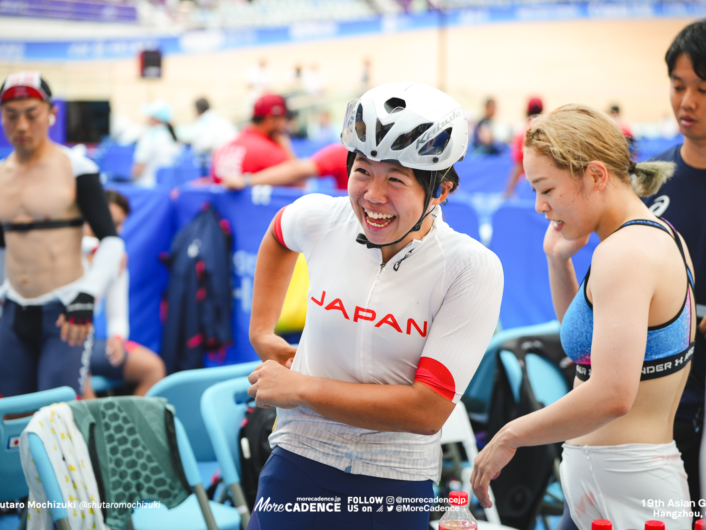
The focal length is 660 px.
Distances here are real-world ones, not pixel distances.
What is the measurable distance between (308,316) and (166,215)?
3.65m

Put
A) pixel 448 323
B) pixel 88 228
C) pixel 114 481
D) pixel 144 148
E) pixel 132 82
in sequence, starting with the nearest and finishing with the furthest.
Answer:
pixel 448 323 < pixel 114 481 < pixel 88 228 < pixel 144 148 < pixel 132 82

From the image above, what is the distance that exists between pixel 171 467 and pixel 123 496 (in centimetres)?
20

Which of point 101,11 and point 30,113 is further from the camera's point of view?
point 101,11

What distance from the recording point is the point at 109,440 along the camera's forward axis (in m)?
2.41

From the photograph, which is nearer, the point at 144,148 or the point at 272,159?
the point at 272,159

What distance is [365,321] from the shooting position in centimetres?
152

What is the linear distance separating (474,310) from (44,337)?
247 centimetres

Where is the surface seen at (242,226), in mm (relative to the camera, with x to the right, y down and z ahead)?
(-778, -272, 4649)

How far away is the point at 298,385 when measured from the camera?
1486 mm

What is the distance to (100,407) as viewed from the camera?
2438 mm

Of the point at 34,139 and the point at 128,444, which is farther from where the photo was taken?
the point at 34,139

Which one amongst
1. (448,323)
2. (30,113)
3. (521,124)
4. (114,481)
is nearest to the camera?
(448,323)

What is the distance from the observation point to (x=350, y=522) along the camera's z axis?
1527 mm

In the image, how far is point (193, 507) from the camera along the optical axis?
2853 millimetres

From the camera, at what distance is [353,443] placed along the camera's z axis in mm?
1551

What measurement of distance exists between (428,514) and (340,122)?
18.9 meters

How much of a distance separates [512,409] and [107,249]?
212 cm

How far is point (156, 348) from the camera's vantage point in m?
5.06

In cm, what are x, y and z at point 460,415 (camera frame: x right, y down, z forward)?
(49, 69, 301)

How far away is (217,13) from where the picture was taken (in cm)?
3151

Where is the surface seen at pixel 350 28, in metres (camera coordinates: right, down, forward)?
(-0.10, -8.78, 24.47)

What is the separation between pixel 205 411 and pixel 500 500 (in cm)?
136
